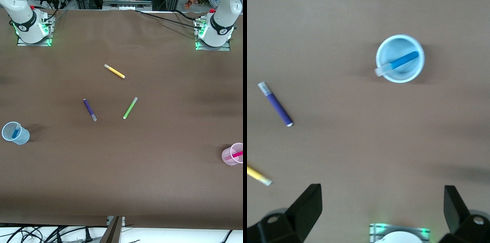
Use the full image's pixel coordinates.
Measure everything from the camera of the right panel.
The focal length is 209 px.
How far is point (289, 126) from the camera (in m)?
0.577
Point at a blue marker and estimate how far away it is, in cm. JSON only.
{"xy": [403, 62], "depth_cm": 43.8}
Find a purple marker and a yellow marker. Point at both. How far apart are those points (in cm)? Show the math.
Purple marker: at (277, 104), depth ≈ 55.2 cm
Yellow marker: at (248, 171), depth ≈ 63.6 cm
Gap in the image plane ≈ 24.6 cm
Depth gap = 63.6 - 55.2 = 8.4 cm
Straight-line distance = √(gap in the image plane² + depth gap²) = √(24.6² + 8.4²) = 26.0 cm
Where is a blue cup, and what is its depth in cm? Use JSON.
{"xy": [399, 77], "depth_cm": 44.1}
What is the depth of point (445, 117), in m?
0.534
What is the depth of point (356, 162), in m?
0.603
